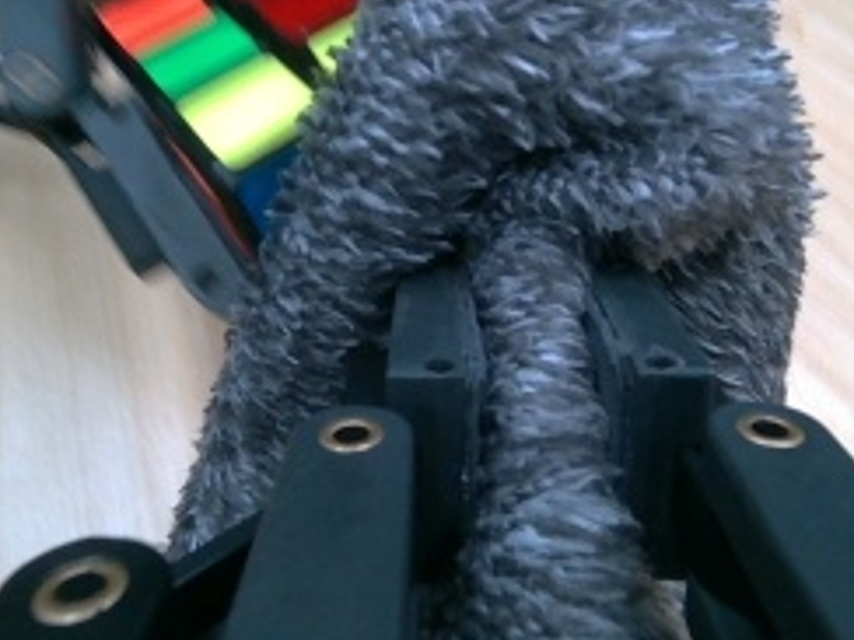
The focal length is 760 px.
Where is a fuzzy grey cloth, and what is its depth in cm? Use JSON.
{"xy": [572, 99], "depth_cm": 8.7}
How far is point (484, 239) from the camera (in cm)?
9.5
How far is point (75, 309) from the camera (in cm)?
24.7
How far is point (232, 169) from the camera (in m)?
0.104
